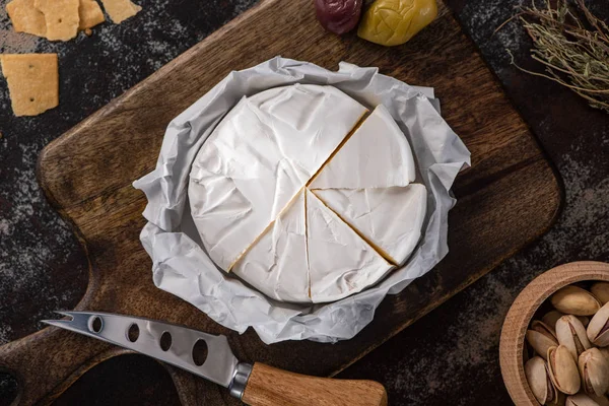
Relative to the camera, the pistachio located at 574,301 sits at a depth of 387 mm.
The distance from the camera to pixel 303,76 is 391 mm.
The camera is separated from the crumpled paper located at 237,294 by 383 mm.
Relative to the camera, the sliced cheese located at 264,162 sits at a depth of 371 mm.
